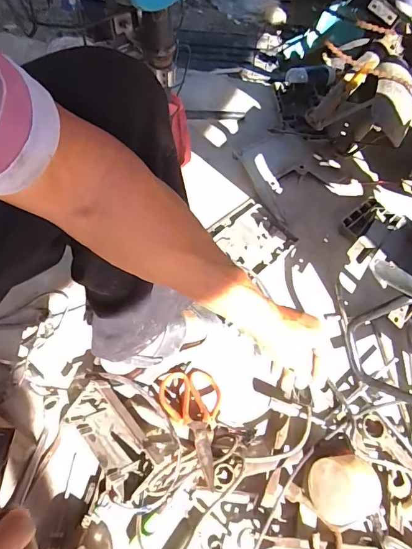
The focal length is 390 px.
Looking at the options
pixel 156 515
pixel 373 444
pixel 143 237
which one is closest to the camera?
pixel 143 237

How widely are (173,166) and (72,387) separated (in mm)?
447

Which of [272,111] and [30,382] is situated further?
[272,111]

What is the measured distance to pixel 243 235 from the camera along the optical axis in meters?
0.84

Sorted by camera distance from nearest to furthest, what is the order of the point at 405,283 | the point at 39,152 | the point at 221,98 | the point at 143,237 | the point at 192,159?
the point at 39,152
the point at 143,237
the point at 405,283
the point at 192,159
the point at 221,98

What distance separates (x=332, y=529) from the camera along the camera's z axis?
574mm

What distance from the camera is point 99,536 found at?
0.59 metres

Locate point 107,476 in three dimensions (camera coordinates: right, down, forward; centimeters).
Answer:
(-14.2, 29.4, 58.8)

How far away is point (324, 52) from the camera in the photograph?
1.30 m

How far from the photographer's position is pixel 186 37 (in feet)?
4.32

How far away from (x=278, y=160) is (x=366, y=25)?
1.059ft

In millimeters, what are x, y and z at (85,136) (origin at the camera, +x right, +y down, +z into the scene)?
(-87, -100, 282)

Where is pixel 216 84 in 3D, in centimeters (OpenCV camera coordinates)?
(3.1, -55.5, 111.5)

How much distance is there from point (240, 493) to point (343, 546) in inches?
6.34

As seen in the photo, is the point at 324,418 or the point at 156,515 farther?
the point at 324,418

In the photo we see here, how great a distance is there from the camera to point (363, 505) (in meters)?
0.56

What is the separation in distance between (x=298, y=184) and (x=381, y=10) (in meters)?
0.39

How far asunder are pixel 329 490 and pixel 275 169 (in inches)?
26.44

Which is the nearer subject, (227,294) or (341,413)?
(227,294)

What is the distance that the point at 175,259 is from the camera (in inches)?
13.86

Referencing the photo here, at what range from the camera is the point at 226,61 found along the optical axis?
1.26 metres

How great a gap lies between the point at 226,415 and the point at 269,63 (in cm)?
111.2

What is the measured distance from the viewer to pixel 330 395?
676 millimetres
